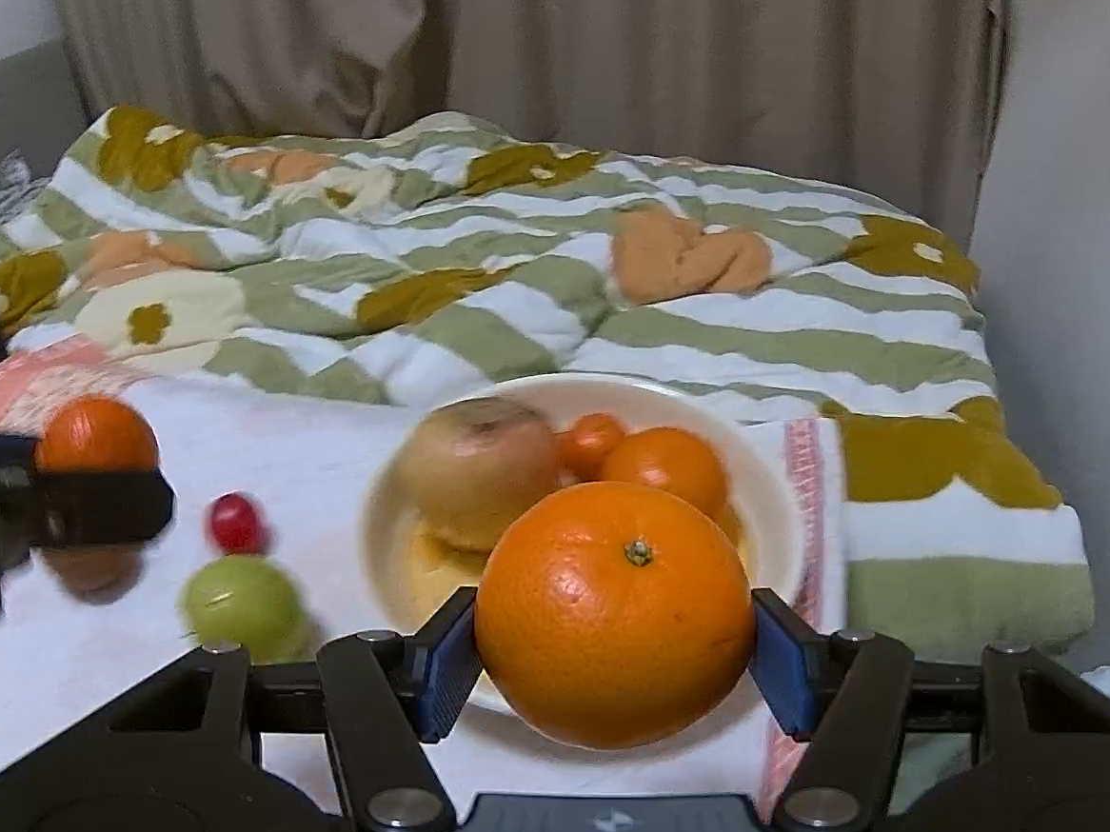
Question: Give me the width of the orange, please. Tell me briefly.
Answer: I'd say 0.049 meters.

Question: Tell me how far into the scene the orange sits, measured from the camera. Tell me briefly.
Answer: 0.114 meters.

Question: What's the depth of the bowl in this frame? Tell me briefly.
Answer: Close to 0.322 meters.

